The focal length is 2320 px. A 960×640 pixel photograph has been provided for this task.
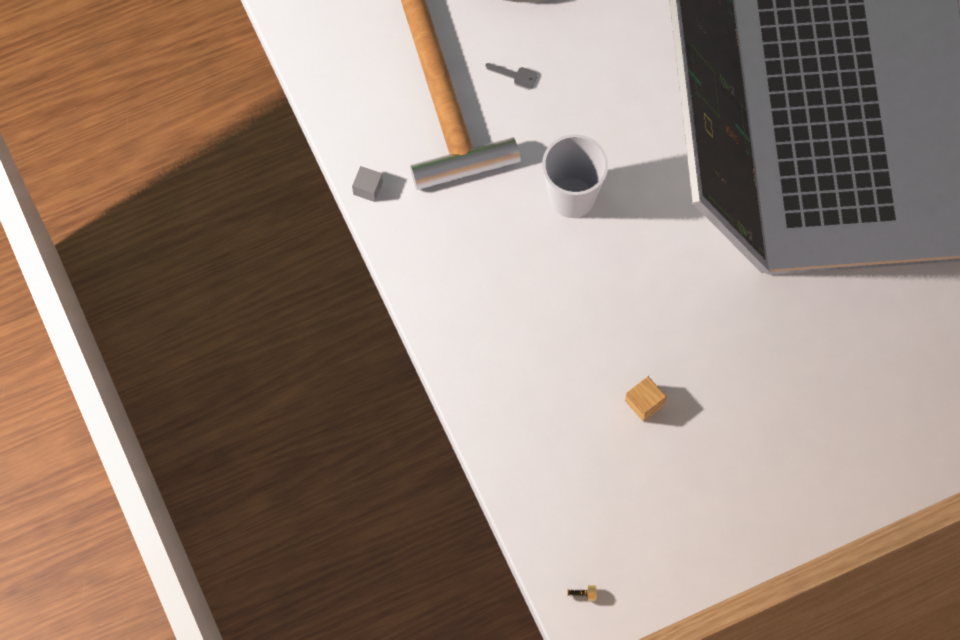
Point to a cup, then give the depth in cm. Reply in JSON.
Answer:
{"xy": [574, 174], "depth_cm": 236.1}

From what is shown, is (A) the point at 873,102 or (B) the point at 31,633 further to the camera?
(B) the point at 31,633

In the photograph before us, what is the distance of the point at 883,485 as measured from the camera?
2.262m

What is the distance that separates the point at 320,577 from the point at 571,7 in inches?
32.37

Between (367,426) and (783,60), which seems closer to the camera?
(783,60)

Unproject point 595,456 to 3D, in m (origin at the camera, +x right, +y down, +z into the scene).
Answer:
(0.113, 0.134, 2.273)

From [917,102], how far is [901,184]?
0.309 ft

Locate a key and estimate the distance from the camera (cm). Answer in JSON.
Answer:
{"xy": [517, 76], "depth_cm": 240.7}

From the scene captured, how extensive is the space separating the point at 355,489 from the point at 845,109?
2.790 ft

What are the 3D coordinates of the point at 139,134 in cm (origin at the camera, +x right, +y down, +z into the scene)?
(-44.9, -24.5, 305.6)

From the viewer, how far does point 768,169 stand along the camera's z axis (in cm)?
236.2

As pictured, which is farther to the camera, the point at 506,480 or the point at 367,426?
the point at 367,426

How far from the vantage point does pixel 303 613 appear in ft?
9.316

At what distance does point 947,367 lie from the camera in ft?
7.556

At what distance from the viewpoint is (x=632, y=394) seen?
89.17 inches

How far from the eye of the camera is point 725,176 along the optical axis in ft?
7.344

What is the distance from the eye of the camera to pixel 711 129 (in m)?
2.226

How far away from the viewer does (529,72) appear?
2409 mm

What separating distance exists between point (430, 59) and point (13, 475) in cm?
87.0
